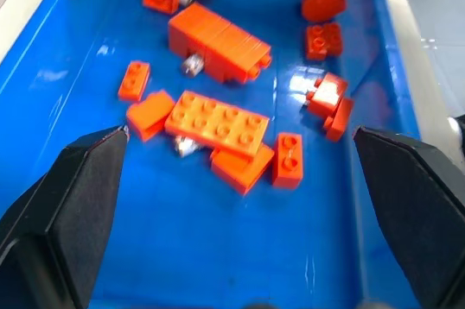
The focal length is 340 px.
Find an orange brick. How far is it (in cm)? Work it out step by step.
Position in the image: (147, 116)
Endpoints: (132, 127), (173, 100)
Size in the image = sqrt((173 - 132)**2 + (127 - 100)**2) = 49 px
Physical size ~ 3.2 cm
Distance from the camera = focal length * physical size / size in the image = 340 * 3.2 / 49 = 22.2 cm
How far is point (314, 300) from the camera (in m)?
0.179
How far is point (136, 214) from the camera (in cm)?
19.6
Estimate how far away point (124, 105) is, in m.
0.234
